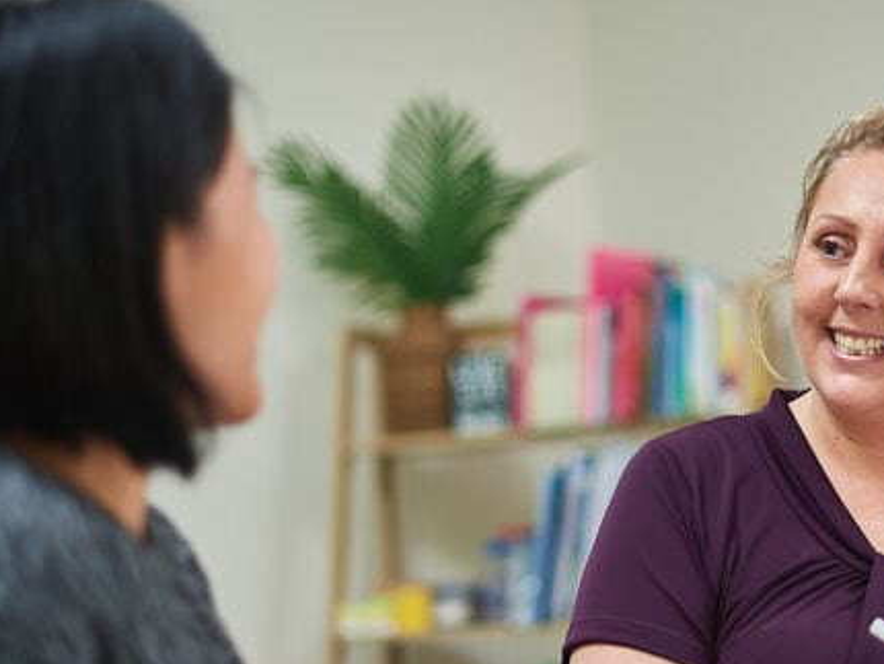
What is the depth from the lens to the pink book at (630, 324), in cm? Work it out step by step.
Edge pixels: (627, 249), (611, 418)
Actual span across the line of sight: about 37.8 cm
Apparent span = sqrt((627 - 611)^2 + (418 - 249)^2) = 170 px
Focal length: about 1520 px
Depth = focal length * actual span / apparent span = 1520 * 37.8 / 170 = 338.0 cm
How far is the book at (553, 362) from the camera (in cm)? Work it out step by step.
Edge pixels: (551, 295), (547, 428)
Actual span across the line of sight: about 30.6 cm
Apparent span = sqrt((551 - 547)^2 + (428 - 295)^2) = 133 px
Depth = focal length * actual span / apparent span = 1520 * 30.6 / 133 = 349.7 cm
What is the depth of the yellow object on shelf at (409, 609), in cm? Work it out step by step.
Edge pixels: (411, 582), (411, 636)
Actual span across the line of sight: about 12.3 cm
Apparent span = 636 - 582 = 54 px
Depth = focal length * actual span / apparent span = 1520 * 12.3 / 54 = 346.2 cm
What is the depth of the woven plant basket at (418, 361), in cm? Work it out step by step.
Edge pixels: (418, 306), (418, 431)
Actual span across the line of sight: about 29.5 cm
Apparent span = 431 - 306 = 125 px
Depth = focal length * actual span / apparent span = 1520 * 29.5 / 125 = 358.7 cm
